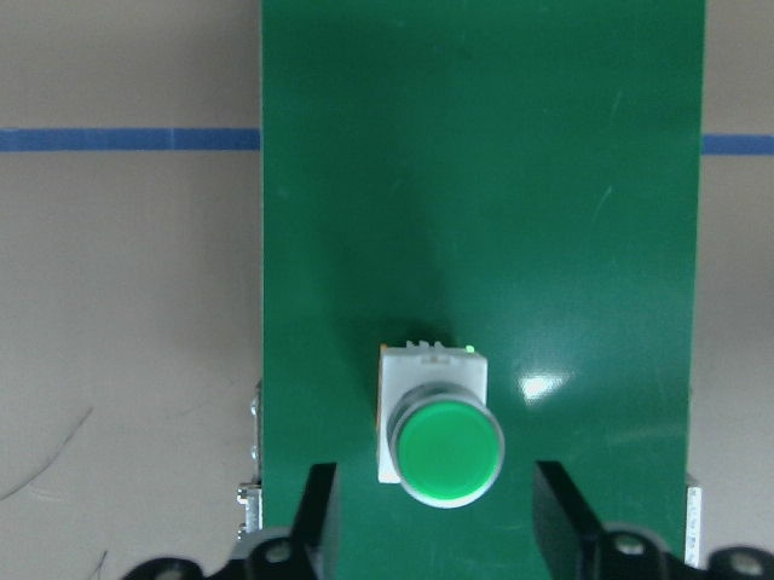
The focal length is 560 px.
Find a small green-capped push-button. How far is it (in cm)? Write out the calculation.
Pixel: (448, 444)
Opposite edges: (393, 453), (503, 453)
Apparent span = 503 - 393 = 110 px
Real span ~ 3.1 cm
Depth = focal length * real span / apparent span = 560 * 3.1 / 110 = 15.8 cm
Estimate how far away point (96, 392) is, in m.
0.25
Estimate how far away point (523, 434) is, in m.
0.19
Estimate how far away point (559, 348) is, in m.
0.19
